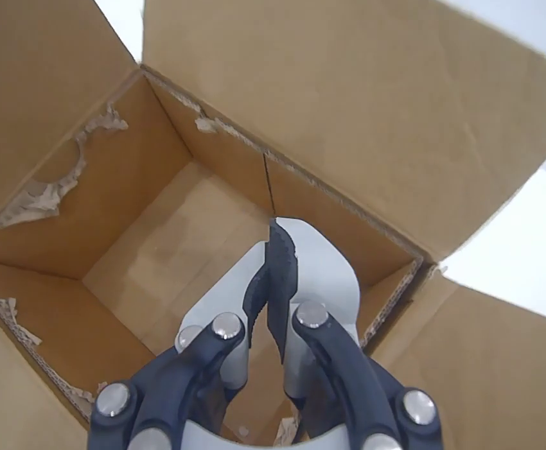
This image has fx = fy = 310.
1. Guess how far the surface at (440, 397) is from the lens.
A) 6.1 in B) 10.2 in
A)
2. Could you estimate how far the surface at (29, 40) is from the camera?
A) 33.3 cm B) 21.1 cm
B)
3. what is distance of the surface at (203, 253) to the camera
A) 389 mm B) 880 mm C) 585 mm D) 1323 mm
A)
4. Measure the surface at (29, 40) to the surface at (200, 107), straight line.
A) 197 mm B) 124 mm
B)
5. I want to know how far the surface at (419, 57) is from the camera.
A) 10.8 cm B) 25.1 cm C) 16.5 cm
C)
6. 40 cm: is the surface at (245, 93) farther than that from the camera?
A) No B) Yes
A)
